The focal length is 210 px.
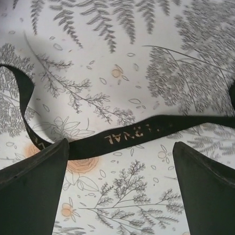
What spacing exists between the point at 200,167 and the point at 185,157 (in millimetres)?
22

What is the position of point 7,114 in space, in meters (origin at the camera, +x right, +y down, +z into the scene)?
(-0.111, -0.003, 0.213)

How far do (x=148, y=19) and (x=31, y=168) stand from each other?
157 millimetres

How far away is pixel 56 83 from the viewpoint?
0.666ft

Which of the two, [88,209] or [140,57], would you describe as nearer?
[140,57]

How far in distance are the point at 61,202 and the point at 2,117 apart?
111mm

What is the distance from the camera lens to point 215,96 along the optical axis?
19.7 cm

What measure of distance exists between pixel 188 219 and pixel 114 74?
13.5 centimetres

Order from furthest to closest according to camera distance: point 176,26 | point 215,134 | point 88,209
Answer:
point 88,209, point 215,134, point 176,26

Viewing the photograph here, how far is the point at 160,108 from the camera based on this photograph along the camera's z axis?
0.203m

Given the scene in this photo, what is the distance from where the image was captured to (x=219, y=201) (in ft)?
0.254

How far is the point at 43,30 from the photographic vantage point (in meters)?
0.192

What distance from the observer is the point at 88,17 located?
0.187m

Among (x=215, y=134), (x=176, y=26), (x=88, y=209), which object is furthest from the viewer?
(x=88, y=209)

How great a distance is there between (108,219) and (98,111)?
0.411 ft

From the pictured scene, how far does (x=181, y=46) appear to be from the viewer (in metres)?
0.189

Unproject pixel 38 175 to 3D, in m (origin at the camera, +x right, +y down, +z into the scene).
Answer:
(-0.036, 0.027, 0.097)

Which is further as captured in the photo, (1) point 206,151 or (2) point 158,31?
(1) point 206,151

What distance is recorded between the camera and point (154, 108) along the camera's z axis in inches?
8.02

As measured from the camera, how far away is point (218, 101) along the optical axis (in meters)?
0.198

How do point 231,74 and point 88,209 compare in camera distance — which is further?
point 88,209

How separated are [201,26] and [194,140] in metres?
0.107

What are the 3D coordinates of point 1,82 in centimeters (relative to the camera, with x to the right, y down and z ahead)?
(-11.3, -3.4, 20.6)
